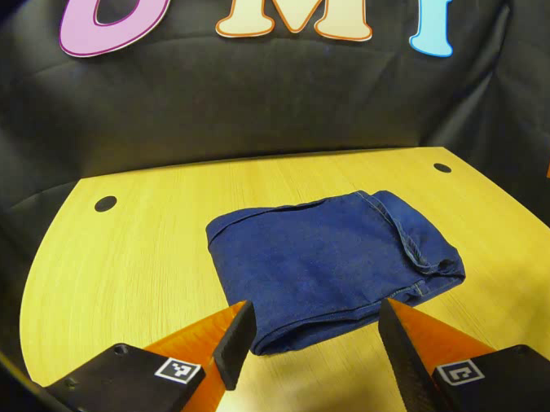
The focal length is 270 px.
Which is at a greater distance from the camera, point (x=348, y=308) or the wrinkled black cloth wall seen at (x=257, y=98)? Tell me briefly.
It's the wrinkled black cloth wall seen at (x=257, y=98).

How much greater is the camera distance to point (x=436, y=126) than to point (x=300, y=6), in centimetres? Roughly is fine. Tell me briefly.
It's 24 centimeters farther away.

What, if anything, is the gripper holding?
The gripper is not holding anything.

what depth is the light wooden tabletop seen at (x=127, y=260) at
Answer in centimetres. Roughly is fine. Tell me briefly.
Maybe 35 centimeters.

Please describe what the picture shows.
The picture shows a folded piece of dark blue fabric lying on a light wooden tabletop in front of a black backdrop with colourful letters, with the two fingers of a gripper visible in the foreground.

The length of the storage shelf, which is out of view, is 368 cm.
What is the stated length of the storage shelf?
368 cm

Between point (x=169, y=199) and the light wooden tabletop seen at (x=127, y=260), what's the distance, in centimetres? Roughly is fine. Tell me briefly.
The distance is about 17 centimeters.

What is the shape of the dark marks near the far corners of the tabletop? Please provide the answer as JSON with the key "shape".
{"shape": "round"}

